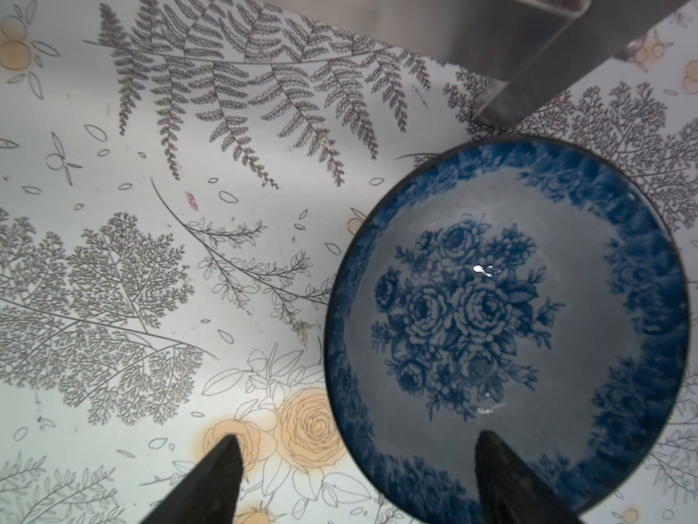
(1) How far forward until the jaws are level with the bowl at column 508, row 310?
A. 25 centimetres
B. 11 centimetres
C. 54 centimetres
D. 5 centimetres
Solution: D
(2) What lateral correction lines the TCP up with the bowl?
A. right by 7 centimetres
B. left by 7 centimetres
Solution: A
